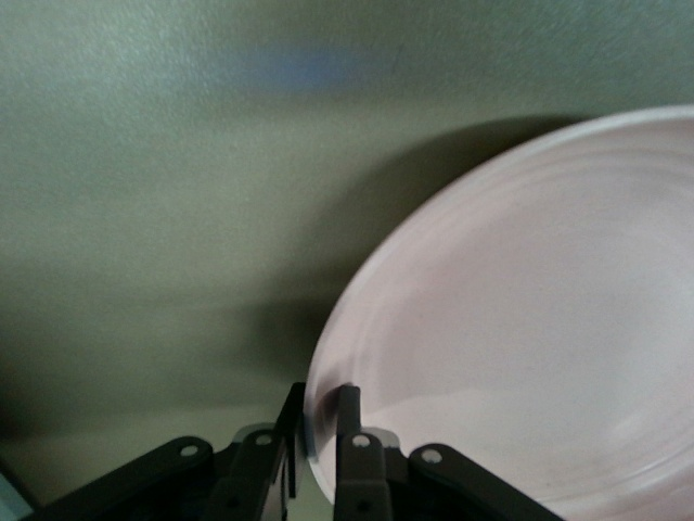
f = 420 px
Input: Let me know the depth of point (69, 394). Use centimetres. Number only.
Output: 16.6
Input: Locate the pink plate with one point.
Output: (521, 327)
Input: How far does the camera sit from point (86, 460)? Use centimetres. Number only.
Output: 18.4
